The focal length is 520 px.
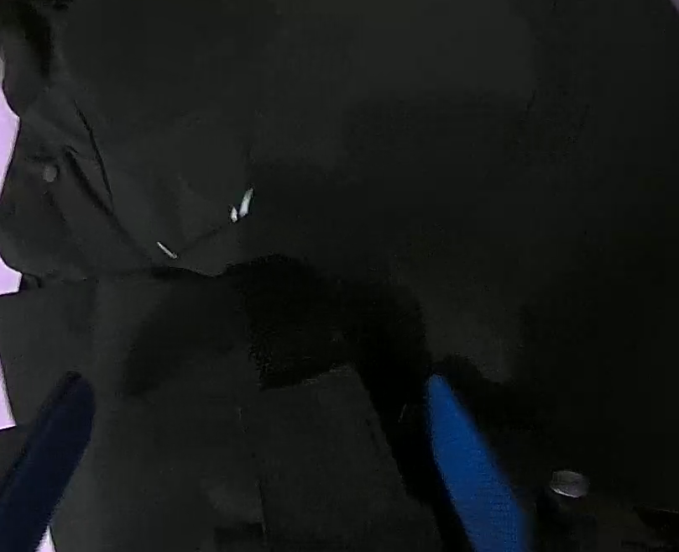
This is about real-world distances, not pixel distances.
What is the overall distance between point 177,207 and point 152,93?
0.214 feet

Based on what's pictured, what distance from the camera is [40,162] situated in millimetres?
354

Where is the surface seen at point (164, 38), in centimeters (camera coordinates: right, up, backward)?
(-8.1, 11.4, -21.9)

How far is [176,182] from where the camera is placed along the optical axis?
0.266 metres

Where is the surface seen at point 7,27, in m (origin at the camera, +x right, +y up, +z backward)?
(-0.212, 0.165, -0.260)

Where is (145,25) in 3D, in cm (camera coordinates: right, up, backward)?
(-9.1, 12.2, -21.8)

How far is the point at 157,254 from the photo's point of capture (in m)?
0.296

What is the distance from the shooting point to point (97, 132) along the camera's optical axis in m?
0.269

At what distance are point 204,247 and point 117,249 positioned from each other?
8.4 cm

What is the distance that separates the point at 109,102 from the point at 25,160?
171 mm

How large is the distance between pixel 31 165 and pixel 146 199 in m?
0.157

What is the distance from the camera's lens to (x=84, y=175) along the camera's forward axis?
322mm

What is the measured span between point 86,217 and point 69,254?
0.104 ft

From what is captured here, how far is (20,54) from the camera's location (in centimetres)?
26.1

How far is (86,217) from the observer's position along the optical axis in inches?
12.98

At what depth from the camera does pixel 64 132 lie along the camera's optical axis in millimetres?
276

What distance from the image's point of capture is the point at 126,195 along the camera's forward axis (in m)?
0.296
